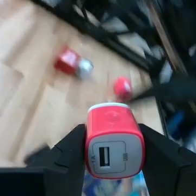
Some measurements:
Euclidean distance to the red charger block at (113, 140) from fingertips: 2.8 cm.
